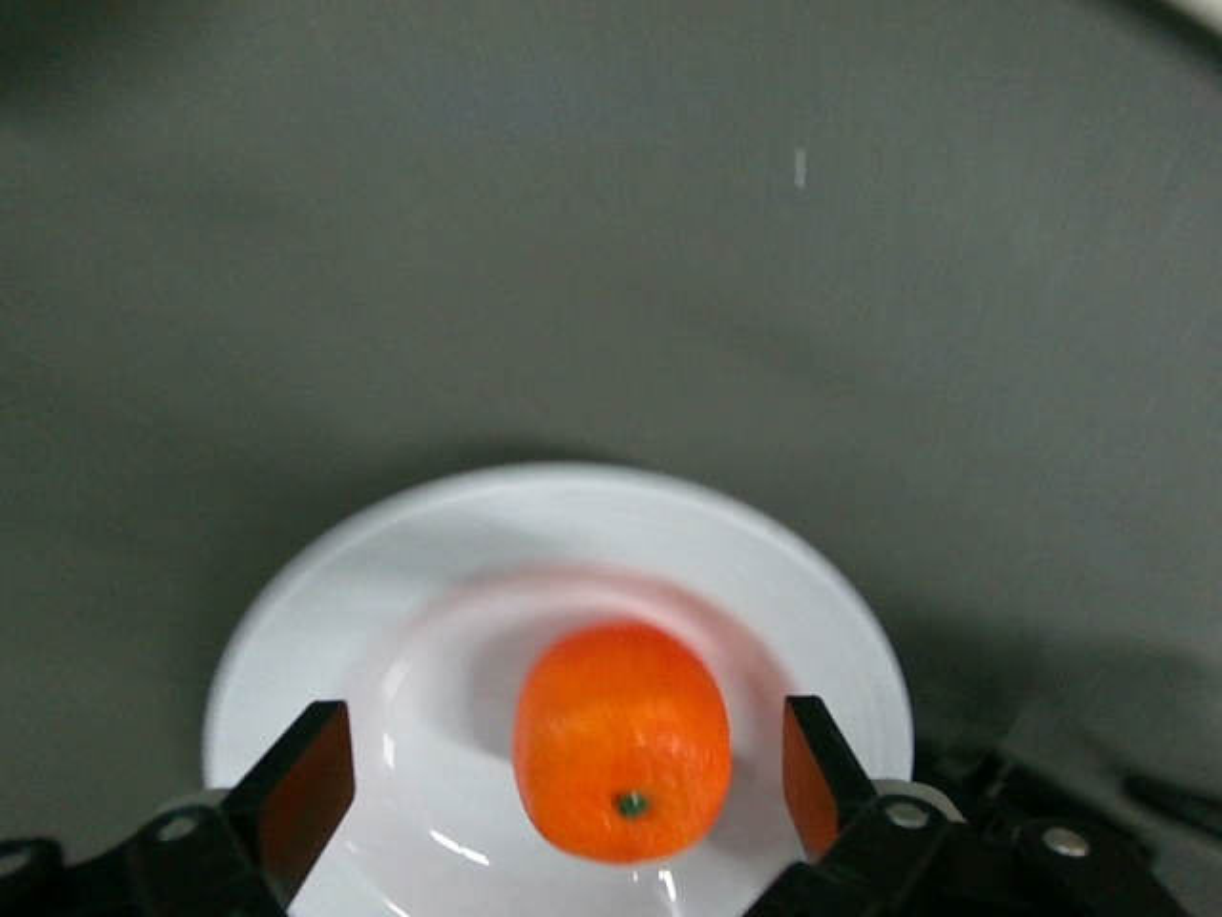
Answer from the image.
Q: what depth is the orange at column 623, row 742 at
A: Roughly 200 mm
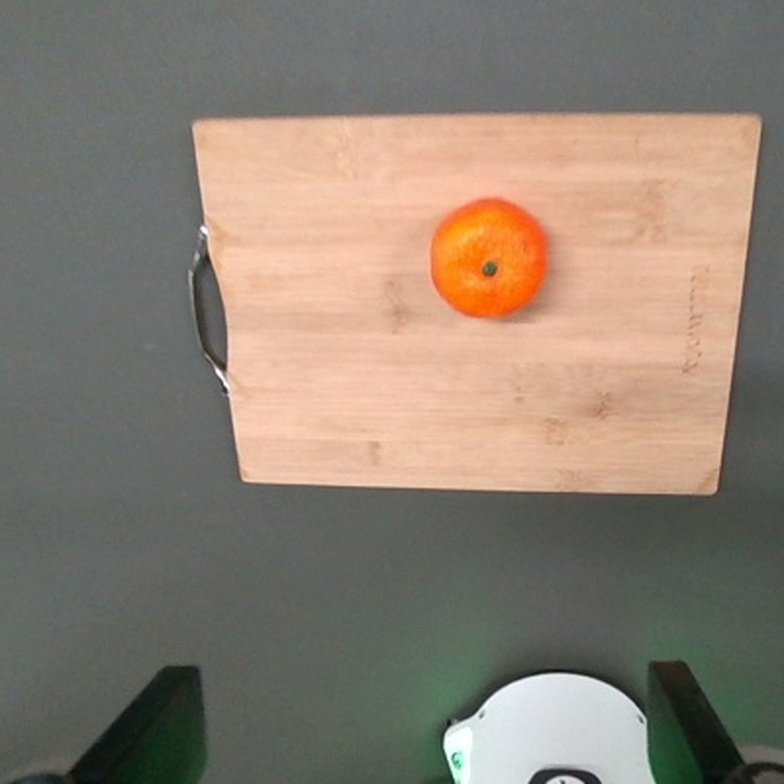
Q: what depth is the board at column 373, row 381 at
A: Roughly 500 mm
